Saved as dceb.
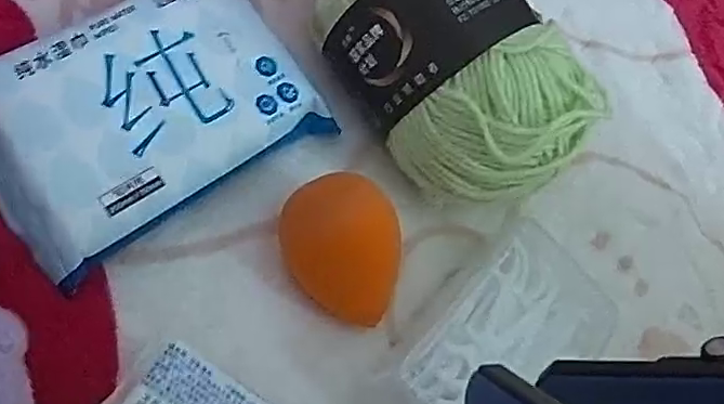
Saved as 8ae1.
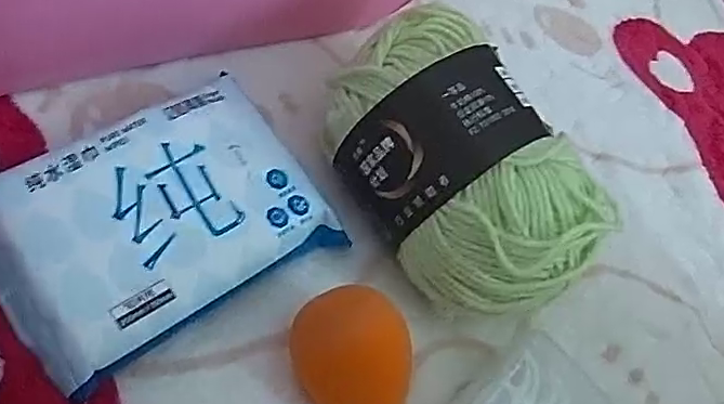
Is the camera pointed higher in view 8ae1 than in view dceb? yes
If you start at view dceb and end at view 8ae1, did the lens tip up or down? up
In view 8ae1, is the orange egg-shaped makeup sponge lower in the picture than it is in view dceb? yes
